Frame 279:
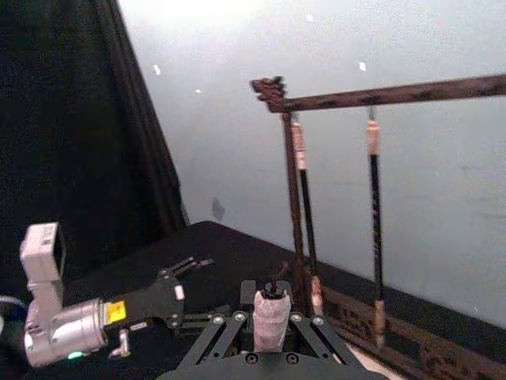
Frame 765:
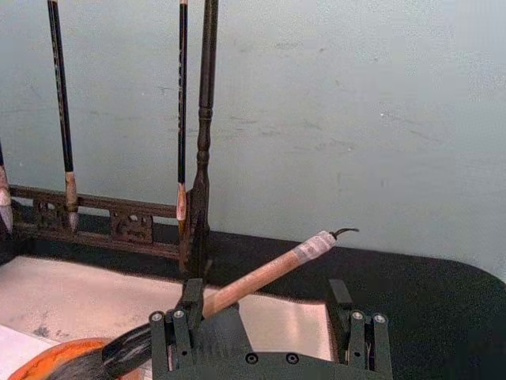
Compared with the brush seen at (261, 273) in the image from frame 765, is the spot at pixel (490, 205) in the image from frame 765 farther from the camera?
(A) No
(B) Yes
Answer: B
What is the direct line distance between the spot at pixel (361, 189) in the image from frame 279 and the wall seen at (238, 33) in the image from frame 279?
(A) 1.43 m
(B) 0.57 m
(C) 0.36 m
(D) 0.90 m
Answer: C
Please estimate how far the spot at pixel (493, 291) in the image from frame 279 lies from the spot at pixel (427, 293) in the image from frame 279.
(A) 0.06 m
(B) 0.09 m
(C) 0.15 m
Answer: B
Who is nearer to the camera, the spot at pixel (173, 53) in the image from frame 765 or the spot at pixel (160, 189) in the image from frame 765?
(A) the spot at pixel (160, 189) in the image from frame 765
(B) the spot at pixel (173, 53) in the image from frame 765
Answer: B
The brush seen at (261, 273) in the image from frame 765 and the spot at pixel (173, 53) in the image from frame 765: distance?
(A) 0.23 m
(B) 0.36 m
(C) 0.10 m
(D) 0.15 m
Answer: B
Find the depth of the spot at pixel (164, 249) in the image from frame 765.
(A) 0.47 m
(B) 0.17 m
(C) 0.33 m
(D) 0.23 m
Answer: C
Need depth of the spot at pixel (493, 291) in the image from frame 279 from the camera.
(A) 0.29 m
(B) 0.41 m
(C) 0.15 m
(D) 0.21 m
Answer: B
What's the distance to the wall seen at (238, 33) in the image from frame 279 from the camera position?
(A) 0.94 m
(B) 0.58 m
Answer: B
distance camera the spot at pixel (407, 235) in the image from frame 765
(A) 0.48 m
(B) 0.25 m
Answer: A
